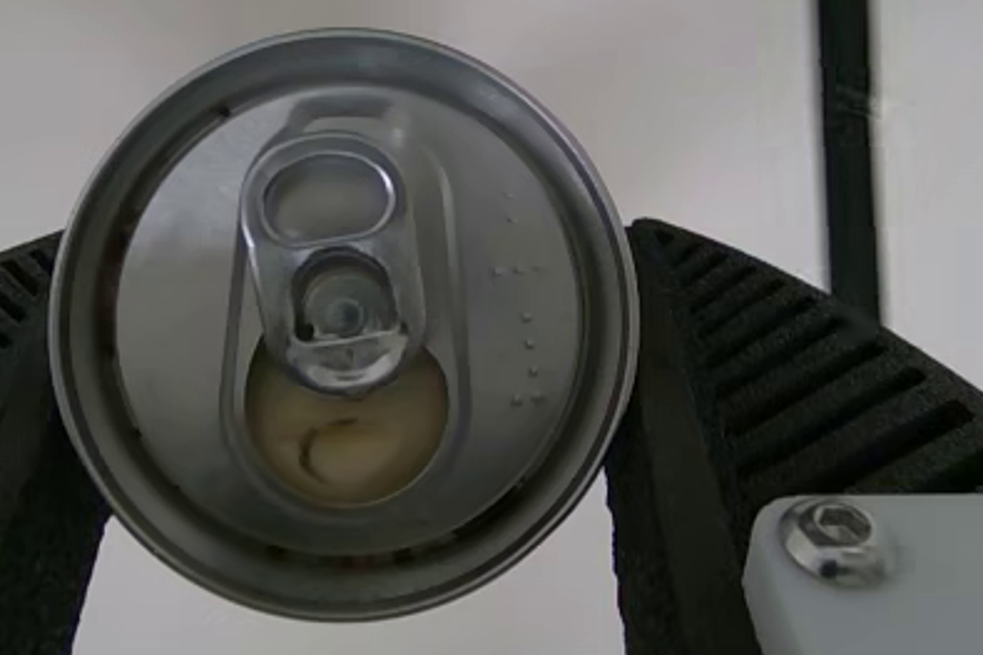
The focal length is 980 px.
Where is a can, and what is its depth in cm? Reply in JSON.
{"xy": [347, 287], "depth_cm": 8.8}
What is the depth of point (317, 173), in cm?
9.1
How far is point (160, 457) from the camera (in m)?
0.089
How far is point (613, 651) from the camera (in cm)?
29.1
